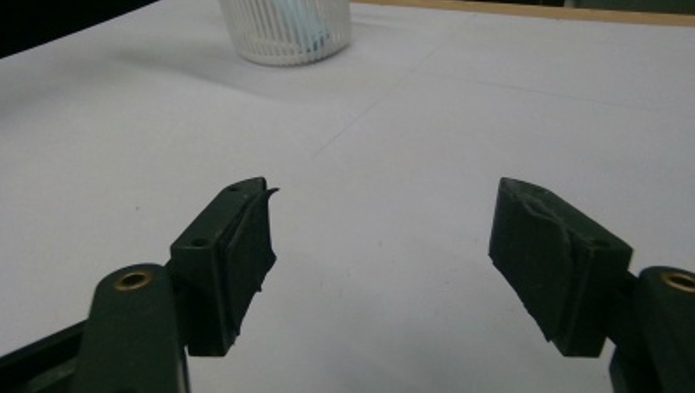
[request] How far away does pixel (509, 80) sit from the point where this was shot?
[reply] 28.3 centimetres.
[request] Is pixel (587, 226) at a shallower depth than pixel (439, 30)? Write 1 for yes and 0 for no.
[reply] 1
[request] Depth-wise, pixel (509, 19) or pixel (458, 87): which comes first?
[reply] Pixel (458, 87).
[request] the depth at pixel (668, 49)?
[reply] 28.4 centimetres.
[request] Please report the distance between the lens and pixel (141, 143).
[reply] 28.2 centimetres.
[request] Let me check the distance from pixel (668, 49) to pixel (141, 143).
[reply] 40.4 centimetres.
